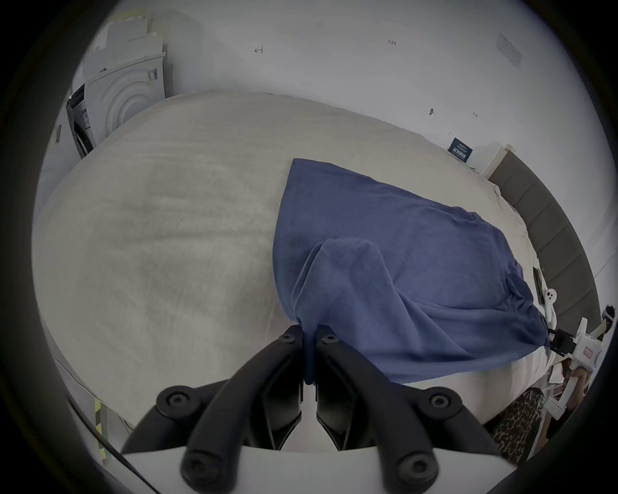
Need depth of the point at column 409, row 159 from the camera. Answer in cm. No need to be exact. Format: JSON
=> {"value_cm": 45}
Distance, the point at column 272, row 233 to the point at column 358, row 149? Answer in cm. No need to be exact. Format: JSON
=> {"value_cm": 33}
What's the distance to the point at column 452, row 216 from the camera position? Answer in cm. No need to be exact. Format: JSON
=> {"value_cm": 30}
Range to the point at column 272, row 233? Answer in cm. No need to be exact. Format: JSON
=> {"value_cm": 21}
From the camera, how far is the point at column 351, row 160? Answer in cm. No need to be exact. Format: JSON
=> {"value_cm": 35}
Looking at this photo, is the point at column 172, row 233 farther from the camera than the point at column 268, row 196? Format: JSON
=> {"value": false}
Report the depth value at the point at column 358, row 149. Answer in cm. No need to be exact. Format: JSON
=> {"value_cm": 40}
